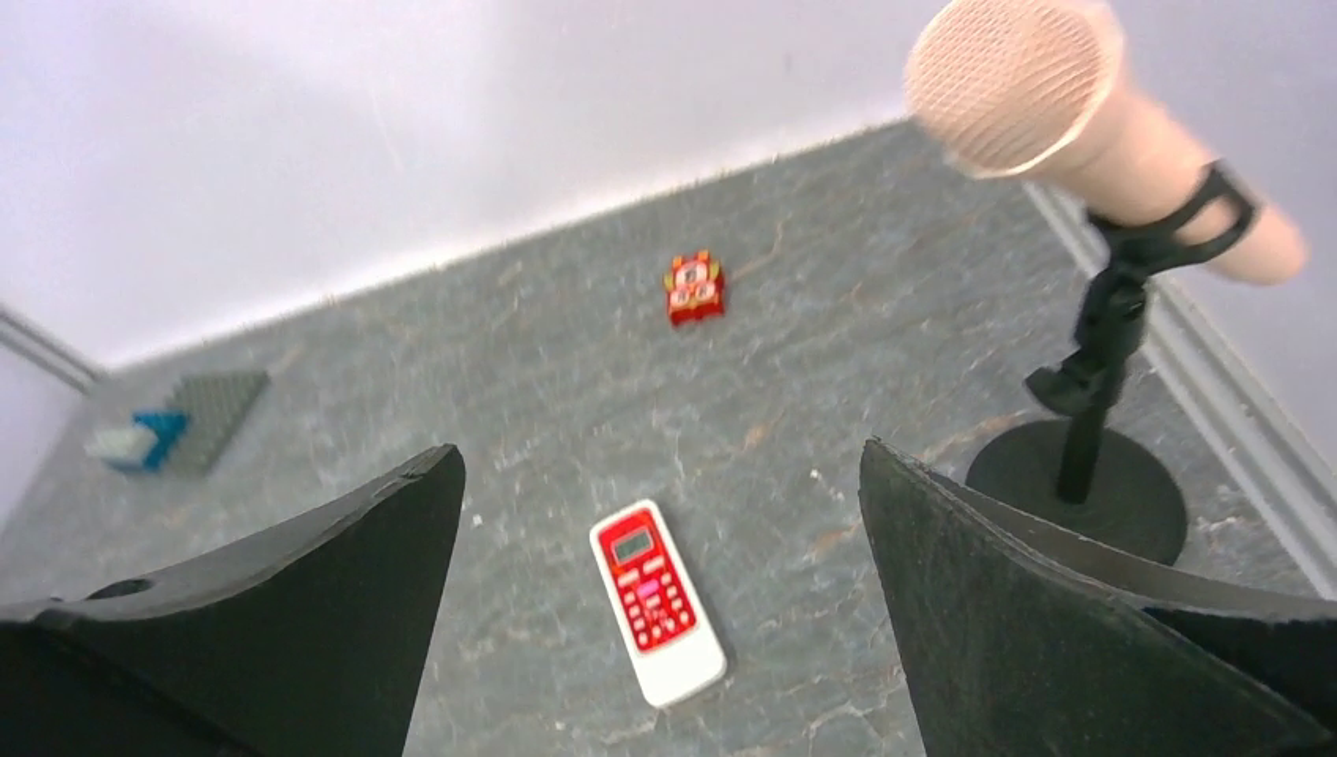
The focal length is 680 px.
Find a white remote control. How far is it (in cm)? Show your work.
Position in the image: (670, 639)
Endpoints: (612, 517), (693, 693)
Size in pixels = √((693 - 612)² + (693 - 517)²) = 194 px
Actual size ≈ 13.2 cm
Depth = focal length · actual size / size in pixels = 680 · 13.2 / 194 = 46.3 cm
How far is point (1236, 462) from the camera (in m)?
0.397
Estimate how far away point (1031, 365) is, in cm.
47.7
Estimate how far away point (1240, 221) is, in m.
0.243
